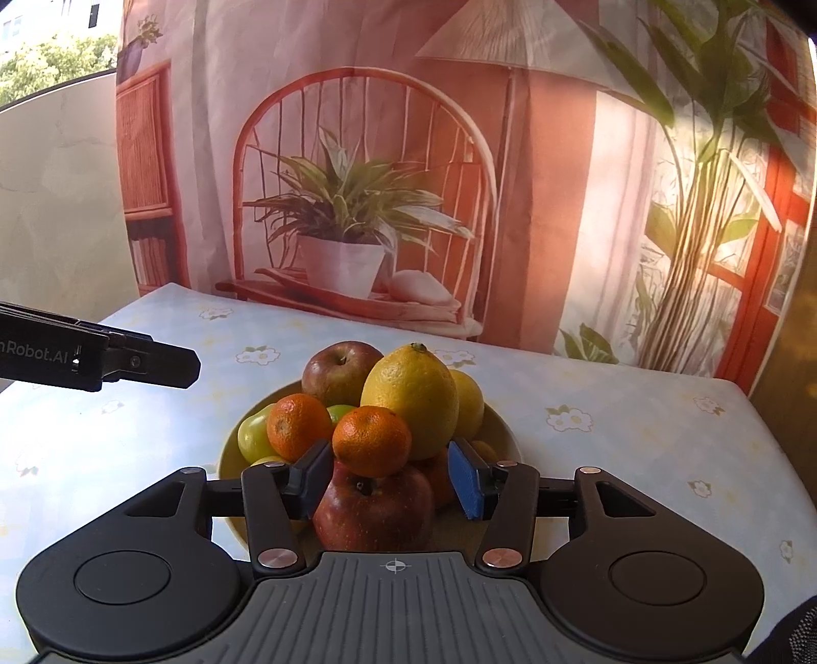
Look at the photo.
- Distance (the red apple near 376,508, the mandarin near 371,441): 3 cm
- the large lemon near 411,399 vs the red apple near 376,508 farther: the large lemon
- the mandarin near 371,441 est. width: 4 cm
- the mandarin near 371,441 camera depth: 16 cm
